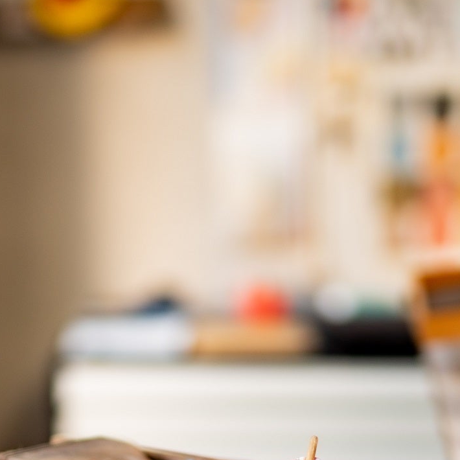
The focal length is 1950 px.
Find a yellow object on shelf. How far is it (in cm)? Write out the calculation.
Location: (72, 6)
Endpoints: (28, 5), (122, 6)
Size in the image = √((122 - 28)² + (6 - 5)²) = 94 px
Physical size ≈ 11.7 cm
Distance = focal length × physical size / size in the image = 1950 × 11.7 / 94 = 242.7 cm
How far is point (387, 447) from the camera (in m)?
2.09
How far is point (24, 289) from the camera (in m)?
2.54
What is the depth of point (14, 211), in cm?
250.9
